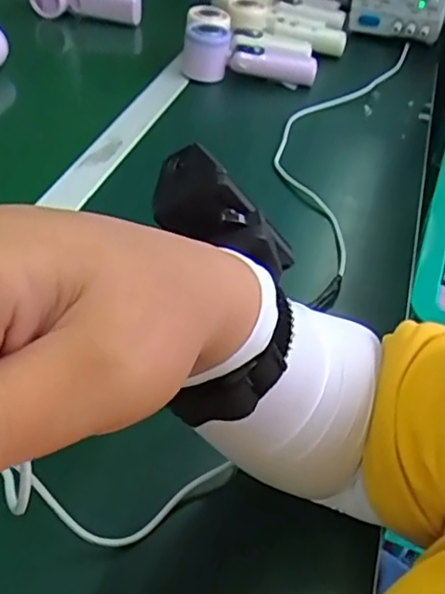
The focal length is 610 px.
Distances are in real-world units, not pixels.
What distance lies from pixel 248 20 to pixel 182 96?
0.186m

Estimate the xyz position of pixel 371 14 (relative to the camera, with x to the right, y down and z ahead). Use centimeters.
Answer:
(22.4, -42.4, 93.0)

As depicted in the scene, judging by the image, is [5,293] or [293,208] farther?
[293,208]

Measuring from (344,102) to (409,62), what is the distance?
0.116 m

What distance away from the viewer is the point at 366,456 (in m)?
0.288

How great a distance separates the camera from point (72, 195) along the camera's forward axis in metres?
0.616

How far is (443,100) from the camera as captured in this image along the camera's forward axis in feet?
2.534

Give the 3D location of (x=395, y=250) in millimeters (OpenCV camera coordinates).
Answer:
(151, -40, 537)

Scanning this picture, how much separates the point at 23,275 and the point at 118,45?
98.3cm

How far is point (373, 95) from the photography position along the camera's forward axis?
2.482 ft

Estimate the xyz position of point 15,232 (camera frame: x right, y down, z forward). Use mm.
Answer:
(-43, -13, 126)

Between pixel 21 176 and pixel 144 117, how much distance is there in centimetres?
26.0

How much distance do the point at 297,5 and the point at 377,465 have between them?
85.4cm

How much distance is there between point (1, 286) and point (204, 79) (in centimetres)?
76.0

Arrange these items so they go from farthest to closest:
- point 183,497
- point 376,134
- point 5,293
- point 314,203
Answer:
point 376,134 → point 314,203 → point 183,497 → point 5,293

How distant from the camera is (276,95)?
0.792 m

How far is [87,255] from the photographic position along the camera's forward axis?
13.2 centimetres

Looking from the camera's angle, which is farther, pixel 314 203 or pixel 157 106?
pixel 157 106

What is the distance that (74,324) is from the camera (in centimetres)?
12.8

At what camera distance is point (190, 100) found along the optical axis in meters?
0.786

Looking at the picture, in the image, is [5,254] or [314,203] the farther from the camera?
[314,203]

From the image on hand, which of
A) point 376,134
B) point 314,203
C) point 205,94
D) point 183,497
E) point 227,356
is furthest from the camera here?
point 205,94

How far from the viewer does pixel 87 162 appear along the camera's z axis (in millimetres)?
624
